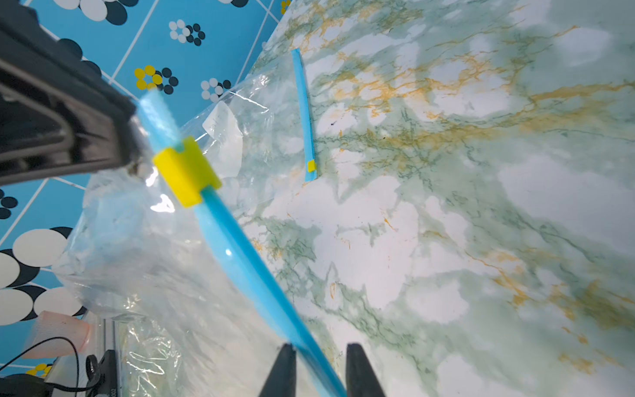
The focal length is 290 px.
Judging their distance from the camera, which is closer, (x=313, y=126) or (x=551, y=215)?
(x=551, y=215)

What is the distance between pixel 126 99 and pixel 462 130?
0.23 metres

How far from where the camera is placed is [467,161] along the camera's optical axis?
0.22 metres

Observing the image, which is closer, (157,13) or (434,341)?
(434,341)

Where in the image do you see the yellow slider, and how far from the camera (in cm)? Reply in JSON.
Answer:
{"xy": [186, 171], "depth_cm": 6.9}

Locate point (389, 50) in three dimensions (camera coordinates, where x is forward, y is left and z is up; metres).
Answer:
(0.326, -0.081, 0.155)

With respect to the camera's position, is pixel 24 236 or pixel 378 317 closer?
pixel 378 317

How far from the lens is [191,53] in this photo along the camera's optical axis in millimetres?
551

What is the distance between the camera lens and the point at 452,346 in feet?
0.59

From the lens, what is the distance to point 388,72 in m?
0.31

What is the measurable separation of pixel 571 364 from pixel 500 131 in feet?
0.46

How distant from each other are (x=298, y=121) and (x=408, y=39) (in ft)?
0.50

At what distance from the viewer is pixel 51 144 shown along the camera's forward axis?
0.08 metres

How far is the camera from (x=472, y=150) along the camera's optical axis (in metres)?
0.22

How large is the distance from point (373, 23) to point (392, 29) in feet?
0.13

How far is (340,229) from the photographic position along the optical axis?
10.56 inches

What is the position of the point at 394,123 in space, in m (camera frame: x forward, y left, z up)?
(0.279, -0.074, 0.067)

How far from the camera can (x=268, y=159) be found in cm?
38.7

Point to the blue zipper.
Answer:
(253, 268)
